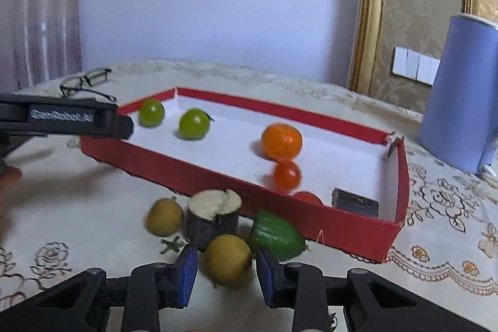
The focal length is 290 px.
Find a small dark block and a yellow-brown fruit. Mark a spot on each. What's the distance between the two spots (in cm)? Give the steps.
Small dark block: at (355, 200), depth: about 18.9 cm
Yellow-brown fruit: at (164, 216), depth: about 19.2 cm
Gap across the image: about 13.1 cm
Depth gap = 19.2 - 18.9 = 0.3 cm
Total distance = sqrt(gap across the image^2 + depth gap^2) = sqrt(13.1^2 + 0.3^2) = 13.1 cm
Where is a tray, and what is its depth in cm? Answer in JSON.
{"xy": [214, 179], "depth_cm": 21.2}
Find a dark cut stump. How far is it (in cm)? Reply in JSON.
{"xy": [214, 218], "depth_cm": 17.7}
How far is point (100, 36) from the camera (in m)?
1.147
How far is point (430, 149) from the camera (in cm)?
37.1
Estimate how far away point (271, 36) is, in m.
0.946
